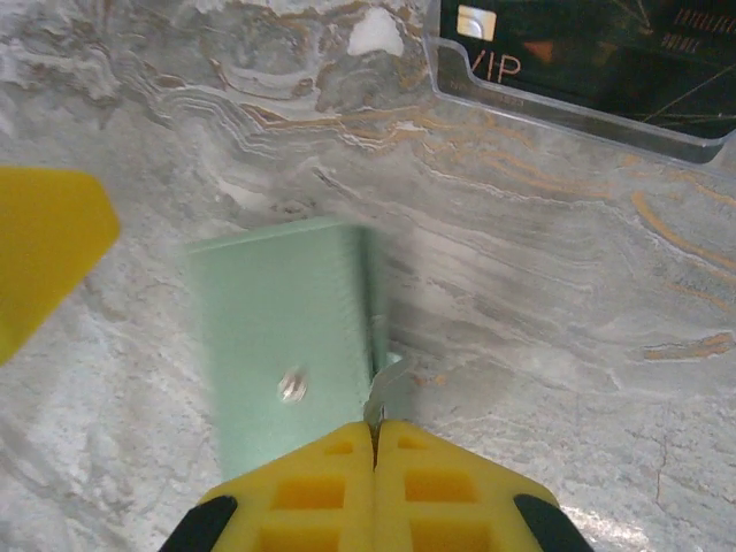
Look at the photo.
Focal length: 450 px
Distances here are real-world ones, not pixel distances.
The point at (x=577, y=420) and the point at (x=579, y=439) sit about 6 millimetres from each other.
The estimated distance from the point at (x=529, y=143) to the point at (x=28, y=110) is 238 millimetres.
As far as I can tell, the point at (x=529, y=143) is 148 millimetres from the camera.
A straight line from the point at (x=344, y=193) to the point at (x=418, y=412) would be 85 millimetres long.
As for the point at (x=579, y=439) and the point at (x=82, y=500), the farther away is the point at (x=82, y=500).
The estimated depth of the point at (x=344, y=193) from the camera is 169 millimetres.
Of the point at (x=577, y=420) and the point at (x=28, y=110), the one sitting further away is the point at (x=28, y=110).
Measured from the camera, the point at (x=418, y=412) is 162 millimetres away.
